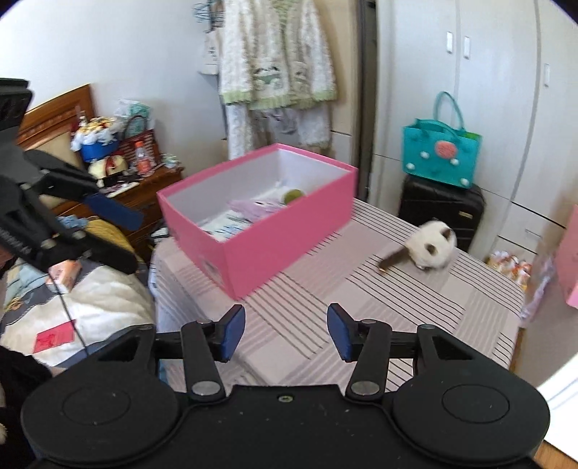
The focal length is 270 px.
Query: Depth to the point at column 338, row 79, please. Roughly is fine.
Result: 116 cm.
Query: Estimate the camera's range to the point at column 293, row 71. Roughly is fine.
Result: 101 cm.
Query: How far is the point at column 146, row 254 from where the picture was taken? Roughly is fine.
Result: 120 cm.
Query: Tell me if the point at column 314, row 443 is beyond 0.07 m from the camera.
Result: No.
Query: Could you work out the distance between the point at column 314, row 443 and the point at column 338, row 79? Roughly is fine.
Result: 147 cm.
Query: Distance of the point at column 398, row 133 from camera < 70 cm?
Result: No.
